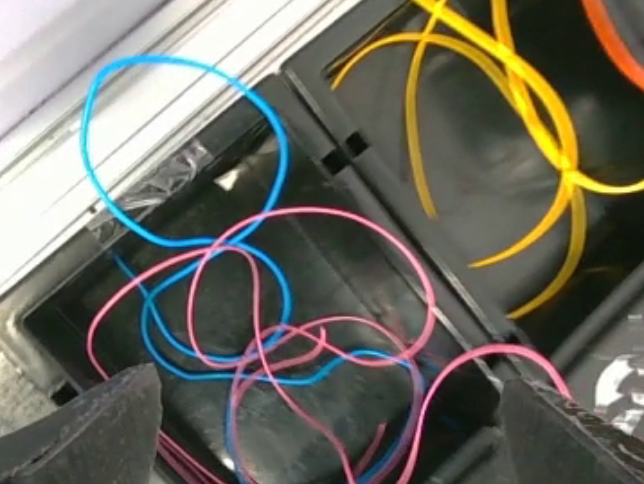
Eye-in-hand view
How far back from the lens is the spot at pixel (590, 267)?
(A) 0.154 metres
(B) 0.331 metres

B

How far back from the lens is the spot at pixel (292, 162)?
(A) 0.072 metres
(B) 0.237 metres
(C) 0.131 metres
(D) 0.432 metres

B

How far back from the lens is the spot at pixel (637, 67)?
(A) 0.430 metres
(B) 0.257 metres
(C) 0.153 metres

B

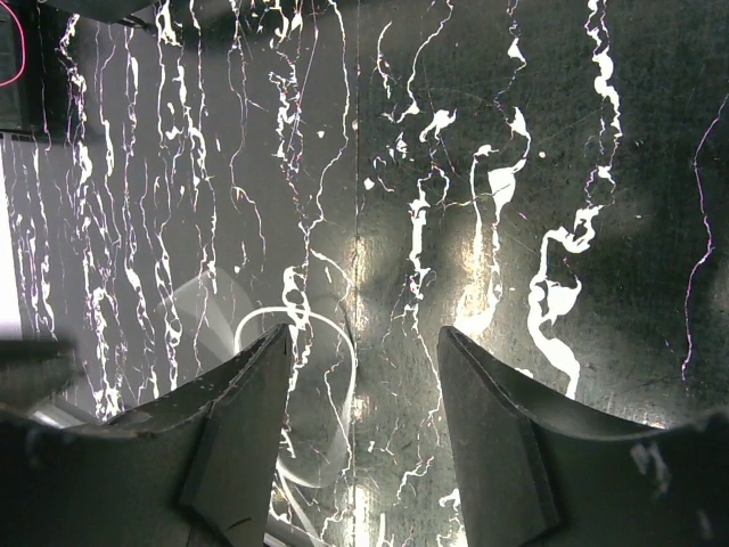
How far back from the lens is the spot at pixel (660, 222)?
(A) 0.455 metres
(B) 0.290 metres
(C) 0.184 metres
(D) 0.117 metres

C

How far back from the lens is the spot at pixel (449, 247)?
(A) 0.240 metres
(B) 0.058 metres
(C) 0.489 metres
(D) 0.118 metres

A

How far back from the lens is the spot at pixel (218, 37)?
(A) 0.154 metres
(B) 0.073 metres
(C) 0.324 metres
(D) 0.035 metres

C

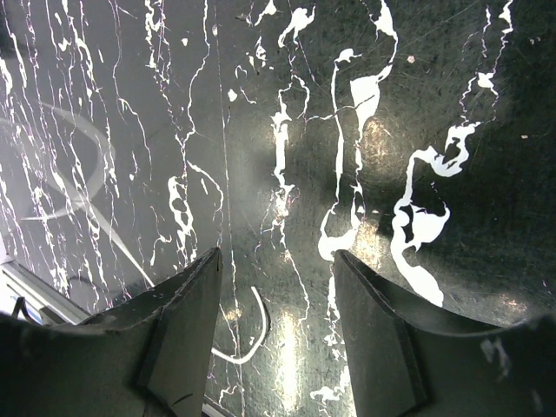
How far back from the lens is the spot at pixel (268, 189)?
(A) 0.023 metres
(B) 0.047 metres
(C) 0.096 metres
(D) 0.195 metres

D

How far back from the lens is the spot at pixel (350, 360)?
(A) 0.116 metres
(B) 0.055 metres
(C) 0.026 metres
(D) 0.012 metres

A

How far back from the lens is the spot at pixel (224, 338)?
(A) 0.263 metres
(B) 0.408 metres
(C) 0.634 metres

A

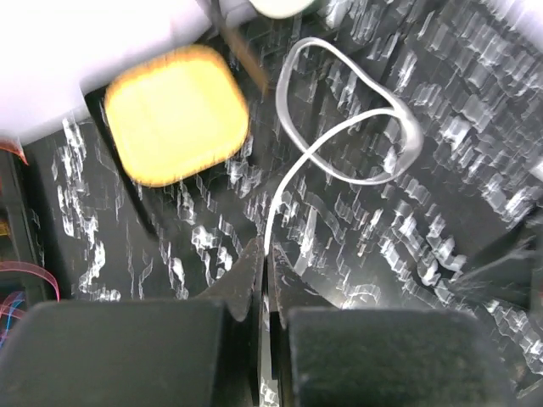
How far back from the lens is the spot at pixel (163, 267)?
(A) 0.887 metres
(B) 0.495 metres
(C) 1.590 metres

B

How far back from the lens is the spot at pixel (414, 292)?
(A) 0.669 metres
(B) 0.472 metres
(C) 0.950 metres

B

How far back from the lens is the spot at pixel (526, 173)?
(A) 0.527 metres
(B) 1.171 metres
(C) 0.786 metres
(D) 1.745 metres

A

